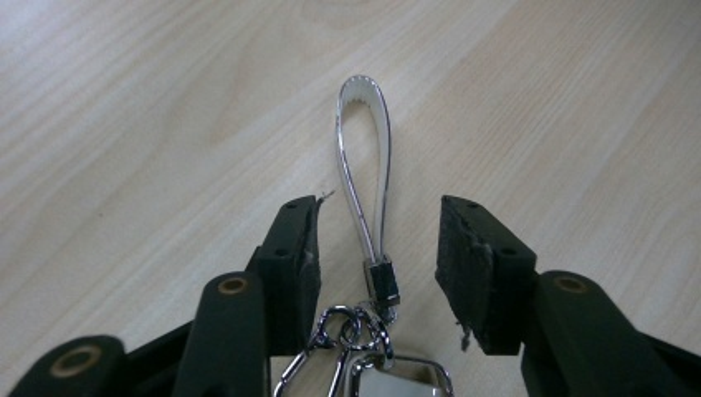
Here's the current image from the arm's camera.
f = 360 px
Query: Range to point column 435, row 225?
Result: 0.148 m
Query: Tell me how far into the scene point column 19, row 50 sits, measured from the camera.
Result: 0.157 m
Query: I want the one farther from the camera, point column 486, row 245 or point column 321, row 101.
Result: point column 321, row 101
